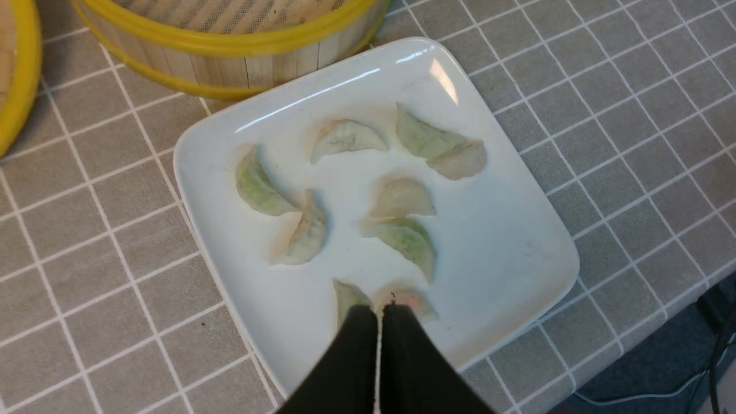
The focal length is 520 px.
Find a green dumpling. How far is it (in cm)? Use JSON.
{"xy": [259, 194], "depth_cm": 35.4}
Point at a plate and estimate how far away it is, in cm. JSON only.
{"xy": [507, 266], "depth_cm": 38.9}
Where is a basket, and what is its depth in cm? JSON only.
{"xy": [218, 48], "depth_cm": 33.9}
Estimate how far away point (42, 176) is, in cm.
36.4
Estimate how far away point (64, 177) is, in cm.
36.6
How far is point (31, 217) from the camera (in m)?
0.355
